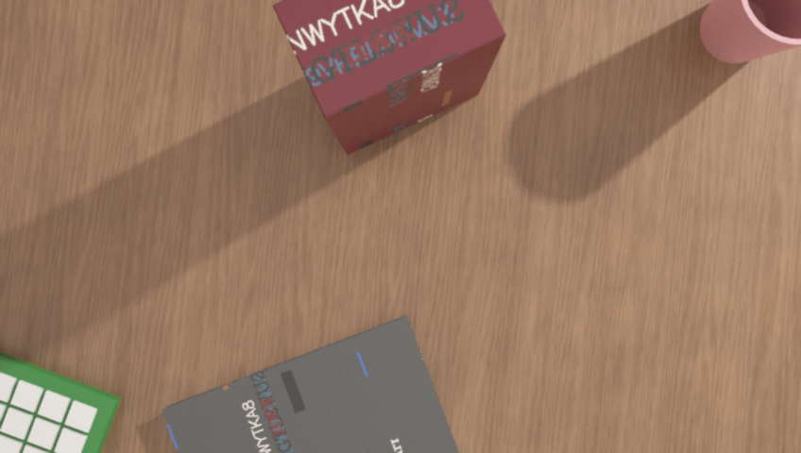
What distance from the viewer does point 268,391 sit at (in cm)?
61.9

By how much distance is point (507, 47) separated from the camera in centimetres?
63.7

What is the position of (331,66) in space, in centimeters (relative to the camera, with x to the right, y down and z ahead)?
(-3.4, -7.8, 45.8)

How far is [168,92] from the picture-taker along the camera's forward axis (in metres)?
0.638

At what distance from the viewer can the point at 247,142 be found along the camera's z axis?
637 mm

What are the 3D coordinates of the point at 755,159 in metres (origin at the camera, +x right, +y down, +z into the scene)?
(0.239, -0.045, 0.634)

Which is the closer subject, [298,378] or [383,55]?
[383,55]

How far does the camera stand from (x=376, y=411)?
2.027 ft

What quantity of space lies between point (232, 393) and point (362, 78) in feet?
0.851

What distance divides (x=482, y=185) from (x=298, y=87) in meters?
0.141

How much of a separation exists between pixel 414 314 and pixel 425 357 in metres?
0.029

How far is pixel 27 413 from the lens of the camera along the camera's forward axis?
619 millimetres

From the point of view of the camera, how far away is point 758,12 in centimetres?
63.3

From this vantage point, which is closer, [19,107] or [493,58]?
[493,58]

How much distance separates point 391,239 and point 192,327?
14.7 centimetres

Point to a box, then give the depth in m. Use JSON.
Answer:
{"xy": [390, 59], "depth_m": 0.458}

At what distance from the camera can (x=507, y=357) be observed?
0.632m

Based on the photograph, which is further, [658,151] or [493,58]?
[658,151]
